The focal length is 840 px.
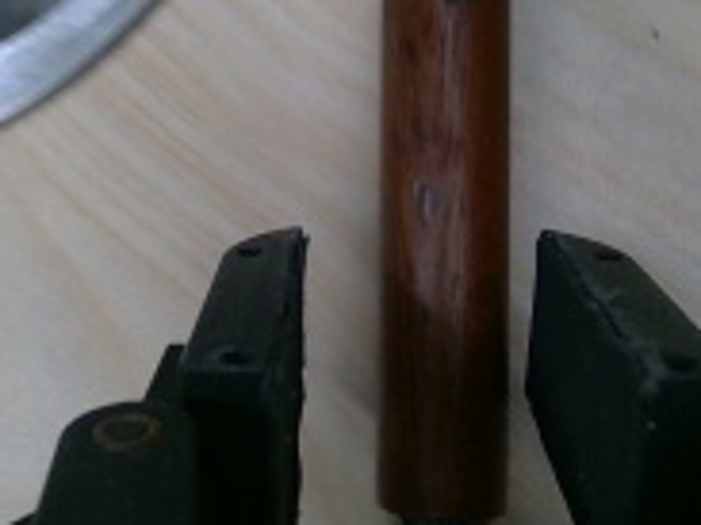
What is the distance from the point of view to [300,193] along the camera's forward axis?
5.09 inches

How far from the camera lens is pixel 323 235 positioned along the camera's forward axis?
12.9 centimetres

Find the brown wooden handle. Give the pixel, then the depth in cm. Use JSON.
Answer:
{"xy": [446, 159], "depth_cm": 9.5}

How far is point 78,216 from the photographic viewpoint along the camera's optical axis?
130 millimetres

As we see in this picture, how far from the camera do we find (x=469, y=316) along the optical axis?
0.095m

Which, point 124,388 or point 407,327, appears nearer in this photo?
point 407,327

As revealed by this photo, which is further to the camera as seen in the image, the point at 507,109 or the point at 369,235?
the point at 369,235

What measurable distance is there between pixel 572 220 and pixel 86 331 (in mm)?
77

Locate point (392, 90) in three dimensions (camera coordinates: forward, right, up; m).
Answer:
(0.102, 0.005, 0.021)

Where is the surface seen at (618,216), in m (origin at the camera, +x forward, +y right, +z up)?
(0.128, 0.041, 0.007)

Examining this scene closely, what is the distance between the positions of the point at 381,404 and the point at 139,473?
4.9cm

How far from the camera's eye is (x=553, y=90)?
12.9cm

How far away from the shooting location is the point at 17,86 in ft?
0.418

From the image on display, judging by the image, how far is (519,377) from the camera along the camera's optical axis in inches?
4.40

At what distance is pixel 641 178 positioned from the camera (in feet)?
0.421

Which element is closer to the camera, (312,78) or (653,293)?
(653,293)

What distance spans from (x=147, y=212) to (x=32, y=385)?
32mm

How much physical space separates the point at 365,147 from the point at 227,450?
0.223 ft
